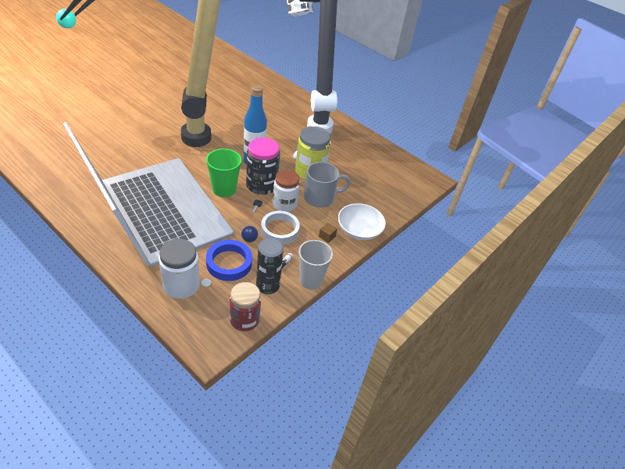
The mug at (x=320, y=190) and pixel (x=38, y=343): which is further from the camera? Reply in plain English.
Pixel (x=38, y=343) is deeper.
What depth does the camera see the ball at (x=66, y=20) at? (in meters) No need to be exact. Reply in plain English.
Roughly 1.2 m.
Tell me how far into the scene the jar at (x=312, y=148) sits, measured from the camera. (in meters) No need to be exact. Reply in plain English.
1.4 m from the camera.
